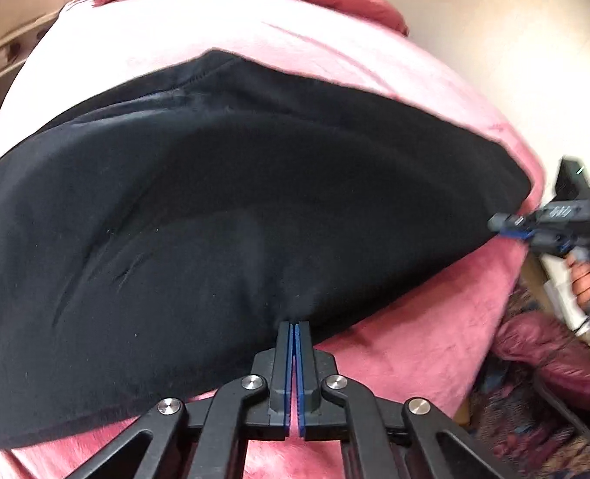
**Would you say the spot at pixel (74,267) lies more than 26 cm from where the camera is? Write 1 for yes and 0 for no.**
0

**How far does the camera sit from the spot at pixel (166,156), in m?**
0.176

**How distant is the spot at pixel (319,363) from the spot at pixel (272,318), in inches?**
2.6

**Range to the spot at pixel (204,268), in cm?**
15.5

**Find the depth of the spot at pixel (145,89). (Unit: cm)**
20.4

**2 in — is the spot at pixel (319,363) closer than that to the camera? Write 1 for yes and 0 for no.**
0

